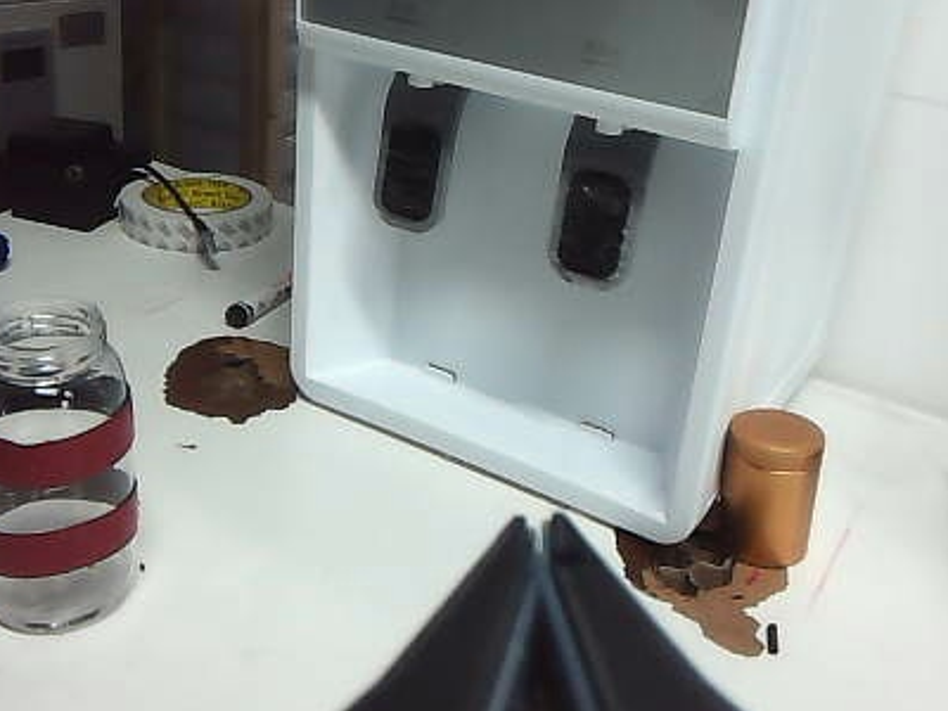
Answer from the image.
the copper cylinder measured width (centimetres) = 4.3
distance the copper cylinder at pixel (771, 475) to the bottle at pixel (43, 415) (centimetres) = 32.2
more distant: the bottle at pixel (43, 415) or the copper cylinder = copper cylinder
